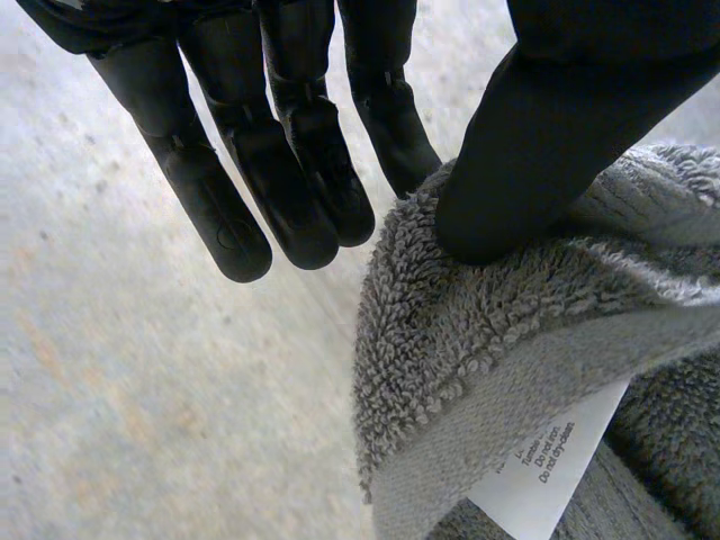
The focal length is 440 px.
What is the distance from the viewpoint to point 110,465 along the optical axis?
0.56 metres

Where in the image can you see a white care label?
(540, 466)

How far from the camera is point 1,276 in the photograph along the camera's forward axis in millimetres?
603

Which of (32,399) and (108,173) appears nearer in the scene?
(32,399)

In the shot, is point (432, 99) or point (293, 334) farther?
point (432, 99)

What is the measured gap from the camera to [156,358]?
0.61 m

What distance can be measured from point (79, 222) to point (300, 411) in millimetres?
428

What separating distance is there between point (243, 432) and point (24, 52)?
0.70m

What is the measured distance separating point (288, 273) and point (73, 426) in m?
0.35

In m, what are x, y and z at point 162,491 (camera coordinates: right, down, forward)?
(-0.255, 0.279, 0.561)

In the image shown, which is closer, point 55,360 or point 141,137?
point 55,360

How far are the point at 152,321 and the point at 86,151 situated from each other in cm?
29.6

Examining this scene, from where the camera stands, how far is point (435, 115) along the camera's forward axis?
83.2 cm

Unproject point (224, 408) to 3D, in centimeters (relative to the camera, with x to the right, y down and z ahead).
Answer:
(-18.8, 18.6, 60.5)

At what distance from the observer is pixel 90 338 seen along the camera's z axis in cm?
60.1

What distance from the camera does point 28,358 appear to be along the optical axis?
0.58 metres

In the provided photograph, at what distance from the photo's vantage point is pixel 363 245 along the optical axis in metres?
0.72

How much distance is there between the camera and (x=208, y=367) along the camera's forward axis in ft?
2.03
